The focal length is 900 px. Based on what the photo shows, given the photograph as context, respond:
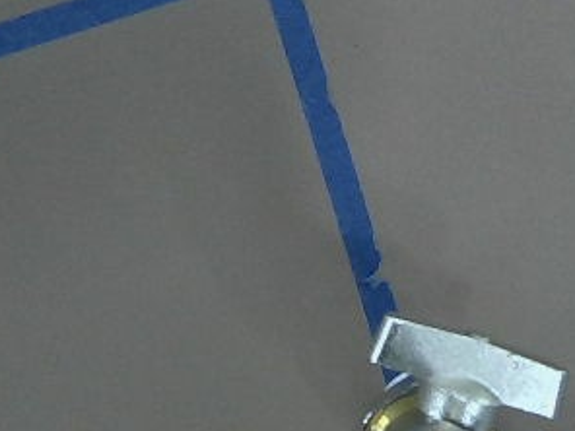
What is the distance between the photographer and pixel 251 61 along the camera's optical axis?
0.897ft

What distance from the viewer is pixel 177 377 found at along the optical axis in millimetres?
291

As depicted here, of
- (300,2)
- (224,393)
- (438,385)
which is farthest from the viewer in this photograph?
(224,393)

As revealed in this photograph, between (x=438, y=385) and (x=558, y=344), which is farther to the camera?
(x=558, y=344)

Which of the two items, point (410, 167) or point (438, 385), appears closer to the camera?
point (438, 385)

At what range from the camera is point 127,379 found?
0.293 meters

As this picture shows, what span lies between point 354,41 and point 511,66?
4.8cm

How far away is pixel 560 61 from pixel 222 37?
103mm

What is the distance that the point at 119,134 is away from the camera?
283 mm

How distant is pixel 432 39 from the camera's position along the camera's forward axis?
10.41 inches

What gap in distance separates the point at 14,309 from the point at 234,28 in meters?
0.113

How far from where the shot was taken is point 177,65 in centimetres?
27.7

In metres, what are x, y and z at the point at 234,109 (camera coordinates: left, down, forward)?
(0.016, -0.033, 0.276)

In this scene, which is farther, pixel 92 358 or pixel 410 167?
pixel 92 358

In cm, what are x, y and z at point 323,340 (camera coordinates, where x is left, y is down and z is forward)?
(-1.1, 3.9, 28.2)

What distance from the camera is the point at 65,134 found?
0.285 m

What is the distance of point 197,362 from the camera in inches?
11.38

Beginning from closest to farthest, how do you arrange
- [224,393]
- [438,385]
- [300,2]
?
[438,385]
[300,2]
[224,393]

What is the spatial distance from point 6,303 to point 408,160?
0.135 metres

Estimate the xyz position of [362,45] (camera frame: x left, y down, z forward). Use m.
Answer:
(-0.023, -0.051, 0.268)

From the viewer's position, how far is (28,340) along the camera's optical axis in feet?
0.972

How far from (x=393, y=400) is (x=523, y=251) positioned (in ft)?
0.200

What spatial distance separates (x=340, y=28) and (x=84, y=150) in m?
0.088
